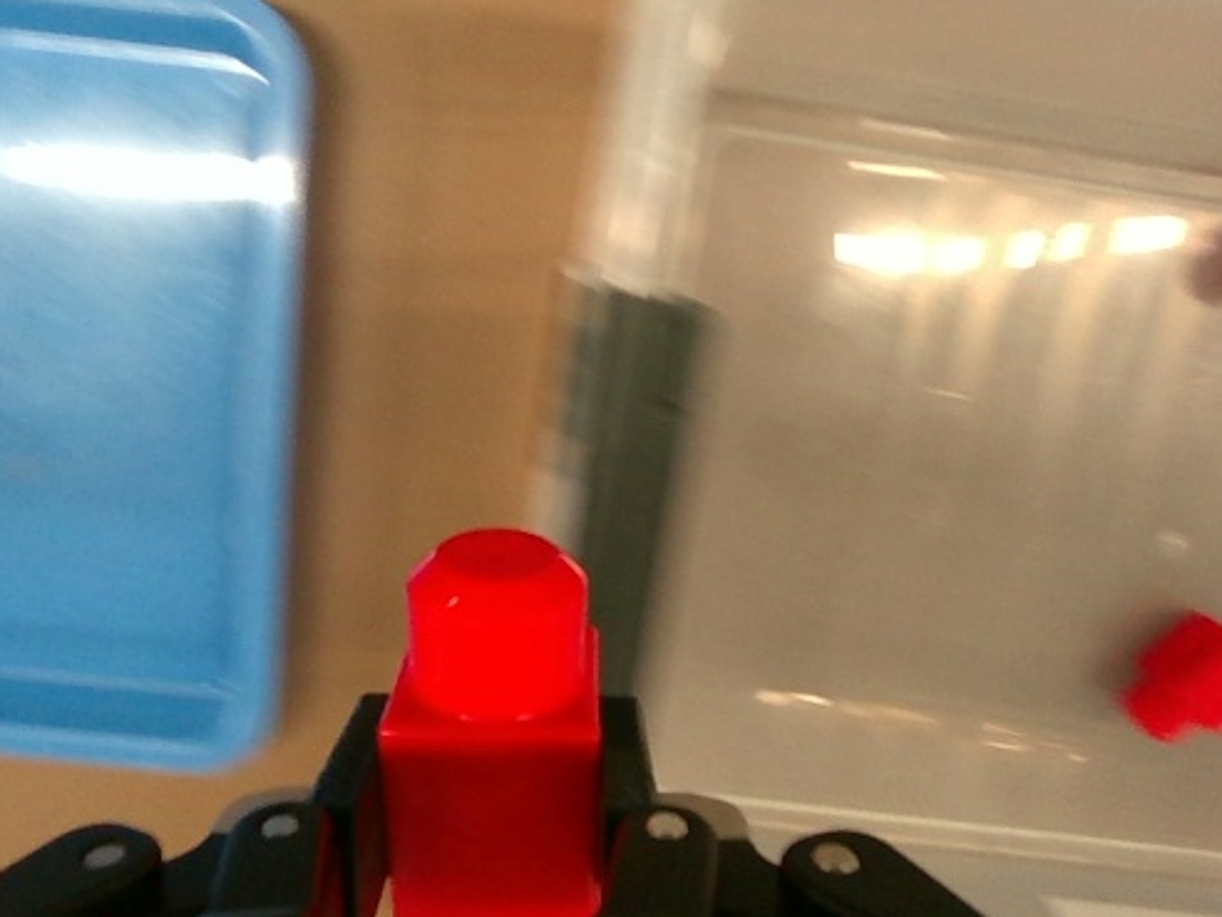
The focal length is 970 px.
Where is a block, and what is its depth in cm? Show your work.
Location: (490, 751)
Edge pixels: (378, 738), (599, 738)
Size in pixels = 599 - 378 = 221 px
Actual size ~ 3.1 cm
Depth = focal length * actual size / size in pixels = 970 * 3.1 / 221 = 13.6 cm
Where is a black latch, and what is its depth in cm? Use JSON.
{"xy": [624, 403], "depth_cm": 25.1}
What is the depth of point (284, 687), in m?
0.446
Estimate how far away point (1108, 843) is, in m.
0.469
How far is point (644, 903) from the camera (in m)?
0.099
